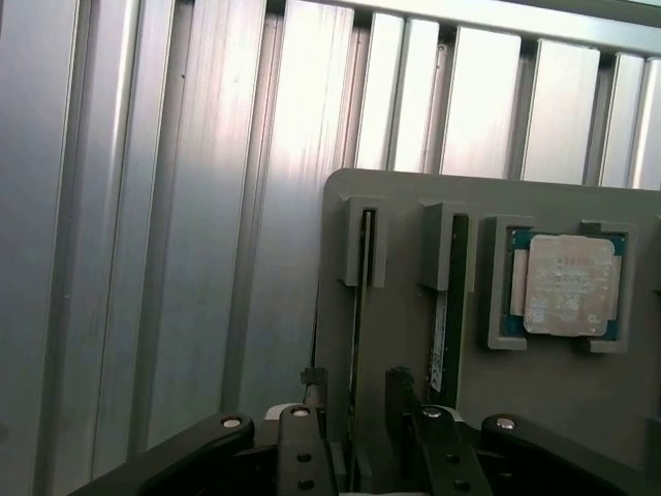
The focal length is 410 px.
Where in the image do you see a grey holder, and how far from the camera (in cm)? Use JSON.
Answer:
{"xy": [537, 393], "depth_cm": 18.8}

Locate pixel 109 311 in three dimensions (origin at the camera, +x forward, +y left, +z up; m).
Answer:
(0.181, 0.098, -0.026)

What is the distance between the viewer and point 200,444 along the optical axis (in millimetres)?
88

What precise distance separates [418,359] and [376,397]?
0.03 m

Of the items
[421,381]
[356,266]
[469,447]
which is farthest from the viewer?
[421,381]

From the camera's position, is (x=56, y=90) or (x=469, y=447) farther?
(x=56, y=90)

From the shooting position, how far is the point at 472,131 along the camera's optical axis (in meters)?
0.19

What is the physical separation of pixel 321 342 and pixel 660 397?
165mm

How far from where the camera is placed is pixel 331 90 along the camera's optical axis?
0.605 feet

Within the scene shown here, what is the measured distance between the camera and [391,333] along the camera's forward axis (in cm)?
18.2

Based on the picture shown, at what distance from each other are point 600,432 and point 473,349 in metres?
0.08

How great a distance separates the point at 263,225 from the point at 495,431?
0.407ft

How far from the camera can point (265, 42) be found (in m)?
0.18

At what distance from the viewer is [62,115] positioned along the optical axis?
0.18 metres

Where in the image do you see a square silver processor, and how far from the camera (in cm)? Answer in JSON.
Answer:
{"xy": [567, 284], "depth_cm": 17.3}

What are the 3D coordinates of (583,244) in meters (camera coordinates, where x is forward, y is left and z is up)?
(0.173, -0.109, 0.004)

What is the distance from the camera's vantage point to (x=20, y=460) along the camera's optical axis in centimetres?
18.0

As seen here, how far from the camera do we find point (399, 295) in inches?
7.17

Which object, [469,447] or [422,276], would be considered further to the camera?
[422,276]
